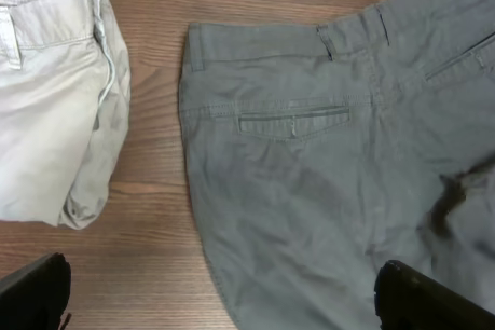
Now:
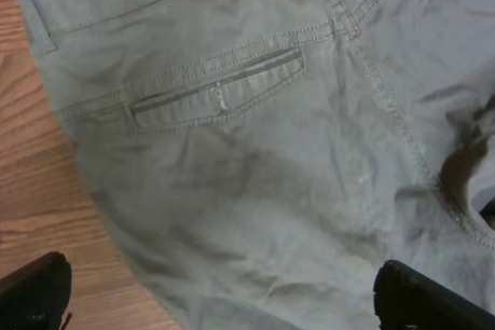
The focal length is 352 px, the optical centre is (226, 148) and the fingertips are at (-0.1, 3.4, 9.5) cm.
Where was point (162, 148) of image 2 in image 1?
[252, 148]
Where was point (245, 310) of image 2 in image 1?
[278, 290]
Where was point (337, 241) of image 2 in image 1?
[354, 249]
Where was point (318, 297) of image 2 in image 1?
[337, 289]
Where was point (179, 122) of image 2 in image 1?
[265, 135]
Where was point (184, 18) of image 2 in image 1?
[284, 71]
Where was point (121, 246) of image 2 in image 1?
[198, 218]
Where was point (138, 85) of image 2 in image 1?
[246, 103]
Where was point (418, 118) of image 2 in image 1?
[420, 172]
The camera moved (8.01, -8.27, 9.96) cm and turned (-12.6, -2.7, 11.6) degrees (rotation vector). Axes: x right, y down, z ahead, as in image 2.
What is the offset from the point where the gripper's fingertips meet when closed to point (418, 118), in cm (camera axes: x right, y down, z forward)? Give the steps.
In image 1: (420, 172)
Lens distortion: small
Corrected for the turn = (420, 172) rotated by (12.6, 2.7, -11.6) degrees = (440, 51)
Parallax in y = 51 − 118 = -67 px
Pixels from centre = 51 − 148 = -97 px
Depth = (focal length × move down − pixels from centre × move ahead) ÷ parallax = (352 × (-8.27) − (-97) × 9.96) ÷ (-67) = (-2911.04 − (-966.12)) ÷ (-67) = -1944.92 ÷ (-67) = 29.0 cm
Right of the camera ≈ 16.0 cm
Down from the camera ≈ -2.6 cm
From the fingertips = (right, down, depth) − fingertips = (16.0, -2.6, 29.0) − (-0.1, 3.4, 9.5) = (16.1, -6.0, 19.5) cm
If I closed now, would that point be between the fingertips? no
